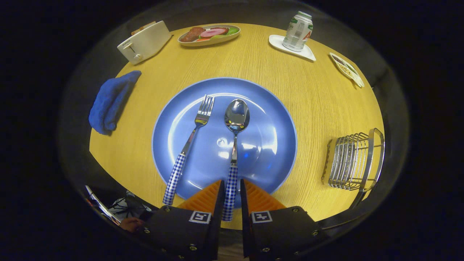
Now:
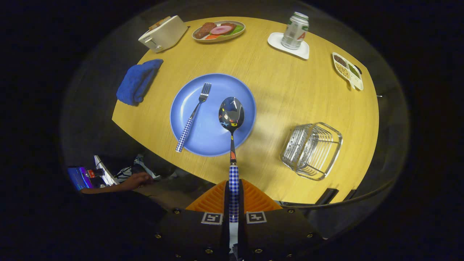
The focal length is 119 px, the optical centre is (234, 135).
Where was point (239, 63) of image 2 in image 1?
[244, 67]
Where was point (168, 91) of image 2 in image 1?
[148, 110]
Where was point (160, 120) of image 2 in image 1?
[141, 156]
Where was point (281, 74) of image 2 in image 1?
[299, 78]
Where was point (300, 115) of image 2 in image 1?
[332, 126]
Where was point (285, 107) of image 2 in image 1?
[316, 119]
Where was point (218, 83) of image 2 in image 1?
[222, 91]
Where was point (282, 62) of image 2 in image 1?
[293, 65]
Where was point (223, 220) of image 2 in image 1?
on the gripper
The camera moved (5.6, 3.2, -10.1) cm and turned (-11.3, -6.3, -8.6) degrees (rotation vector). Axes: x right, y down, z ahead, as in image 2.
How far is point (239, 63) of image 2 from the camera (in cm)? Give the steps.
In image 1: (244, 67)
Lens distortion: too large to triangulate
Depth ≈ 26.8 cm
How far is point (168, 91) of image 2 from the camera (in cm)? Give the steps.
In image 1: (148, 110)
Lens distortion: too large to triangulate
Depth ≈ 28.9 cm
